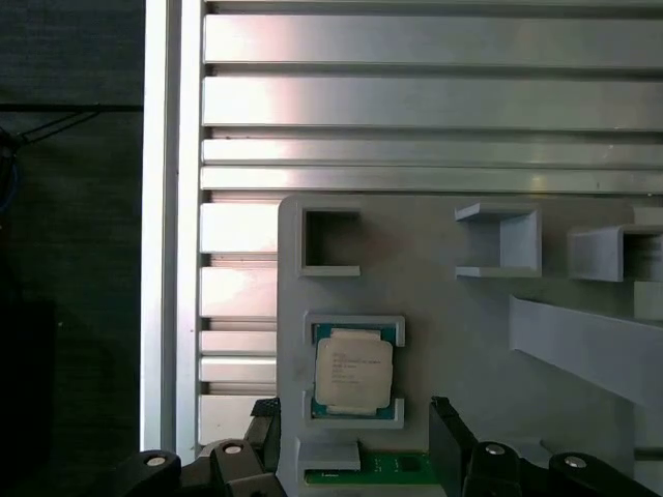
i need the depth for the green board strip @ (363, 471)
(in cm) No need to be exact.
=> 23 cm
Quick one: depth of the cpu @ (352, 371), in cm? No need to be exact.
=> 23 cm
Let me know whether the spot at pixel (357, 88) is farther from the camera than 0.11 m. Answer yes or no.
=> Yes
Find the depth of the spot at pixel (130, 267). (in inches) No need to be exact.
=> 43 in
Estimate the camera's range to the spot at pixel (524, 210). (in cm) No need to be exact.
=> 21 cm
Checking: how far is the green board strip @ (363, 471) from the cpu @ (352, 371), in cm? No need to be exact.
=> 6 cm
